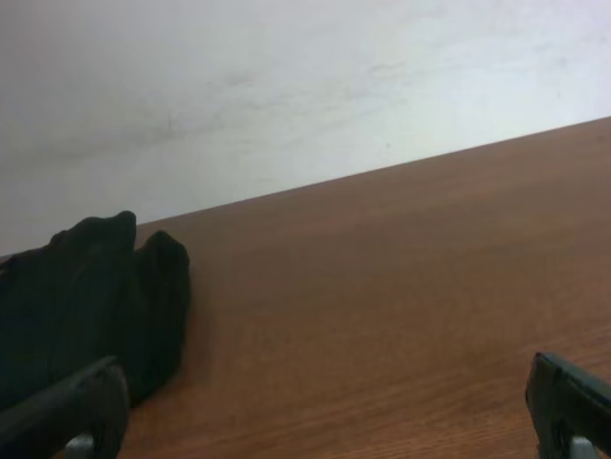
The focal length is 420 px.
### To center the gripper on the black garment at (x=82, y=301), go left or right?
left

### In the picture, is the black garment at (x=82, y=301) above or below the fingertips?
above

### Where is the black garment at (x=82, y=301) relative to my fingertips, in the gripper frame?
19.6 cm left, 12.1 cm down and 19.5 cm forward

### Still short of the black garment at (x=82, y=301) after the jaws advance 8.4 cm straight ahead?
yes

